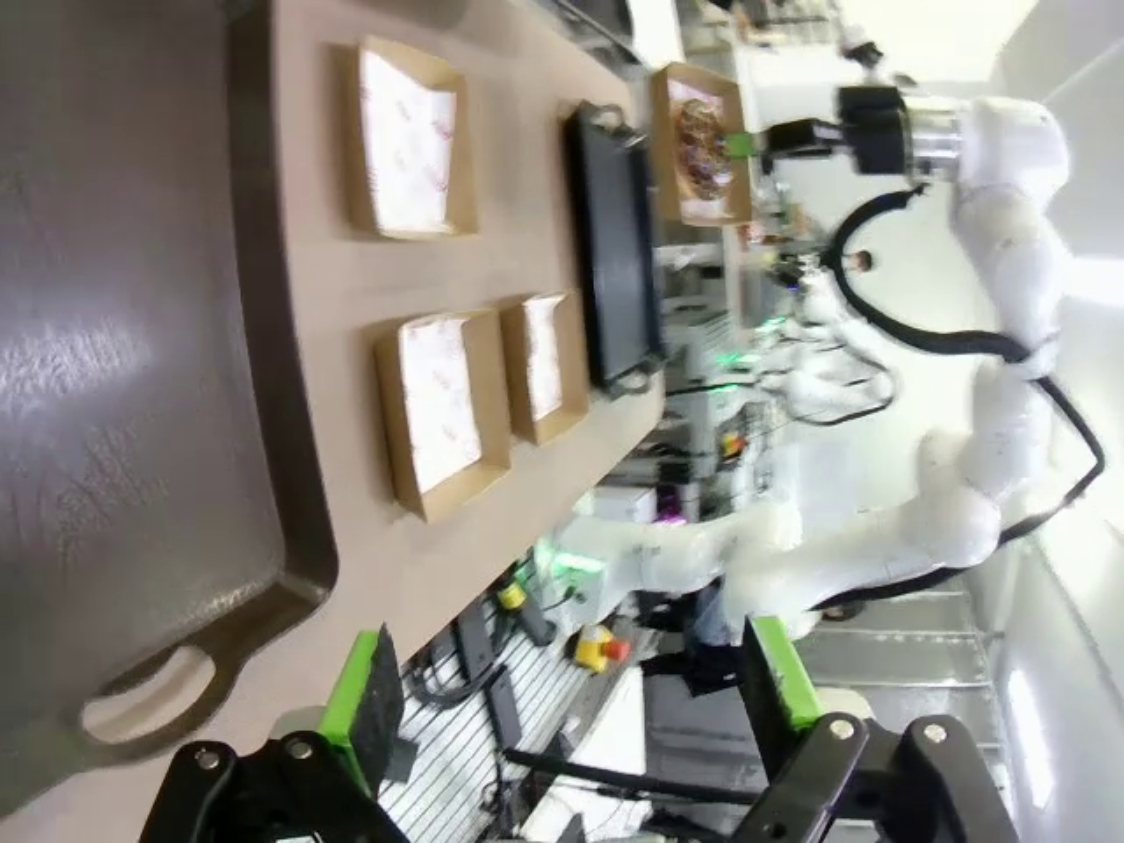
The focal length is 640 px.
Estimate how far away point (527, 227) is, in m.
0.634
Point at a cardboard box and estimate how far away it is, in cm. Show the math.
Position in the image: (536, 425)
Endpoints: (540, 296), (553, 437)
Apparent span = √((553 - 540)² + (437 - 296)²) = 142 px
Actual span ≈ 14.6 cm
Depth = focal length × actual span / apparent span = 640 × 14.6 / 142 = 65.8 cm
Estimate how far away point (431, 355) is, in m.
0.489
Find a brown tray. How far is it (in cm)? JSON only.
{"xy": [165, 525], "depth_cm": 27.3}
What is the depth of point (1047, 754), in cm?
248.7
